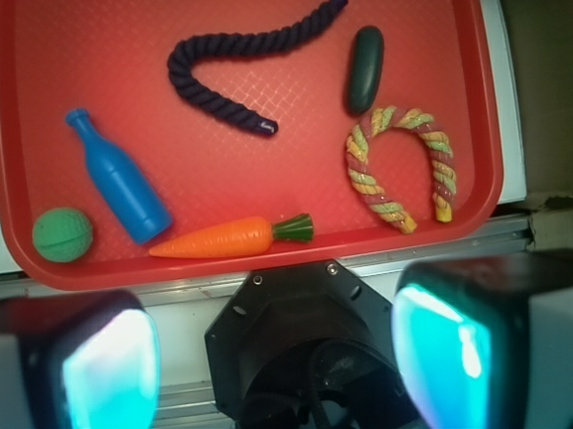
What's the real length of the dark teal oval toy, longest dimension?
Around 0.064 m.
To grasp the blue bottle, what opening width is needed?
Around 0.030 m.
depth from camera for the red tray
Around 0.234 m.
What gripper opening do I need for the green ball?
Around 0.040 m.
Quick one: is the dark teal oval toy under 0.01 m wide?
No.
In three-dimensional space, how far apart are the orange carrot @ (243, 237) and the blue bottle @ (115, 175)?
Around 0.098 m.
